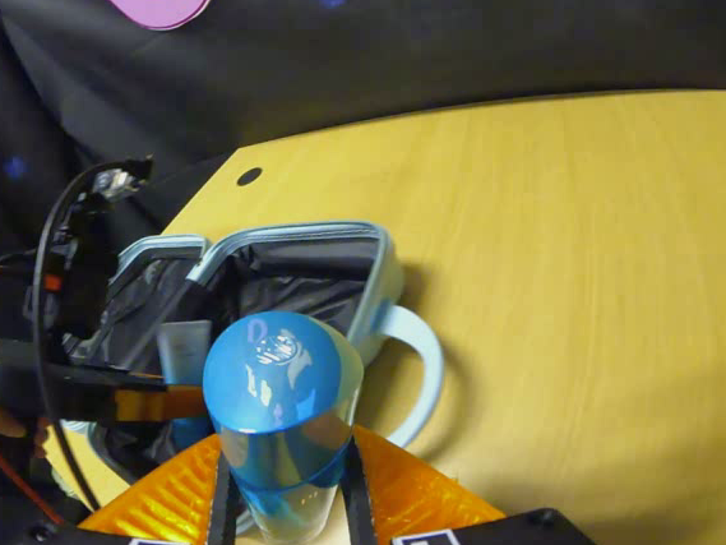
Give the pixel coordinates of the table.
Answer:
[622,294]

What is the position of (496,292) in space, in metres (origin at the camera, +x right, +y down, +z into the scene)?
(0.133, 0.023, 0.390)

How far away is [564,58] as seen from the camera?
504 mm

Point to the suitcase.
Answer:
(385,276)

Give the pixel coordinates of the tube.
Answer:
[184,354]

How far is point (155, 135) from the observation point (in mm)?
838

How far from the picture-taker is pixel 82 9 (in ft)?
1.767

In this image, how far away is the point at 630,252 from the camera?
13.81 inches

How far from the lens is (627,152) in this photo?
0.435 metres

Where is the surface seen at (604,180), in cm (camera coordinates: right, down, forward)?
(29.7, -11.8, 42.3)

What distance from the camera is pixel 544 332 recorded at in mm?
340

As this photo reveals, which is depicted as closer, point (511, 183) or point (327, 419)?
point (327, 419)

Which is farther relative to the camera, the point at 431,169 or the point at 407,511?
the point at 431,169

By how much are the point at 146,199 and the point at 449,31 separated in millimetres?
879

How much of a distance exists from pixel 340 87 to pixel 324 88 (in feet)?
0.094

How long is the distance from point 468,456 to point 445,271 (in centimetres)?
21.9

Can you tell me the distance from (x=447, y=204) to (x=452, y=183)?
4.8 centimetres

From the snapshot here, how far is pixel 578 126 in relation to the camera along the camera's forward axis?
1.650 ft

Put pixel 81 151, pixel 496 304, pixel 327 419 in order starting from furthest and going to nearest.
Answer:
pixel 81 151
pixel 496 304
pixel 327 419

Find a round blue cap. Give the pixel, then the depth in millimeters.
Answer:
(280, 409), 80 millimeters

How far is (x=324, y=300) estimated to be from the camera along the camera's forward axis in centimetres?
44.5
